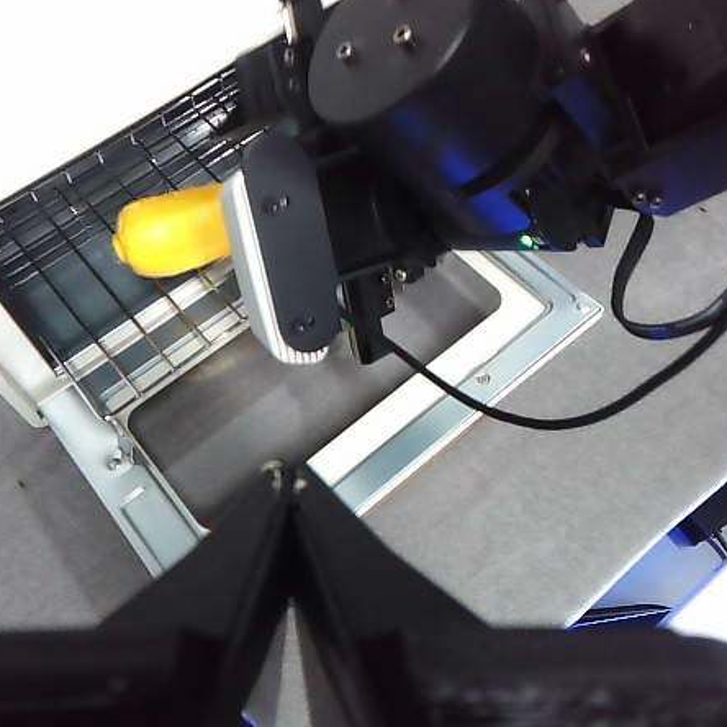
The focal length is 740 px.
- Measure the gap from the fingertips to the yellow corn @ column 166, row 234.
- I'd put it at 24.4 centimeters.
